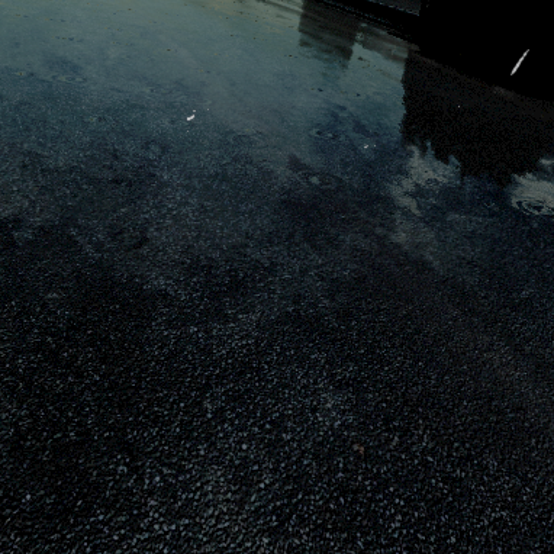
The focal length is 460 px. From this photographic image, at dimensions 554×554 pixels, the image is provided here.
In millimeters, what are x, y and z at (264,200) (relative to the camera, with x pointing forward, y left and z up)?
(2584, 67, 388)

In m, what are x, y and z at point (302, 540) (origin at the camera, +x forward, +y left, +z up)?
(1.02, -0.06, -0.62)

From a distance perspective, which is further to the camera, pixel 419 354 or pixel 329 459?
pixel 419 354

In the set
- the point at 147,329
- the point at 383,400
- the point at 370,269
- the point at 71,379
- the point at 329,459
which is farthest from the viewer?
the point at 370,269

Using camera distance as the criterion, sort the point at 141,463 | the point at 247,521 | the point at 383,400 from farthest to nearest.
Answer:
the point at 383,400, the point at 141,463, the point at 247,521

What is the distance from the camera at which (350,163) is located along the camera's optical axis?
3.28 metres

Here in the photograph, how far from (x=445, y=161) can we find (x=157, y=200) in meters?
2.24

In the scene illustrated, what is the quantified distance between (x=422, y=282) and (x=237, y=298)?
86cm

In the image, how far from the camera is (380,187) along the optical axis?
298 cm

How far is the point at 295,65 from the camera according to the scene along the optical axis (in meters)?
5.74

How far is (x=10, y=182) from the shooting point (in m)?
2.35

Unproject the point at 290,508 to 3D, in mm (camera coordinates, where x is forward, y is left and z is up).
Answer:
(1082, -34, -578)

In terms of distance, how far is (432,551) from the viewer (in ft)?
3.39

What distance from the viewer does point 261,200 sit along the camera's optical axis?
2.58m

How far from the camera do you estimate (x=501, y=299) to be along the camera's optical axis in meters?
2.07

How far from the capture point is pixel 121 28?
6111 mm

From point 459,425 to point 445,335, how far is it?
461 millimetres

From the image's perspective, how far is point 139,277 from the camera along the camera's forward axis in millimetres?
1828

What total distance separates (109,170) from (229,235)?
891 millimetres

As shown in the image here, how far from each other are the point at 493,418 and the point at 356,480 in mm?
561

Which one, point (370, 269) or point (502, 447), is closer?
point (502, 447)

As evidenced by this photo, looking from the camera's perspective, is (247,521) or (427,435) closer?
(247,521)

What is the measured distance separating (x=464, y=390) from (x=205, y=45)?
5.58m
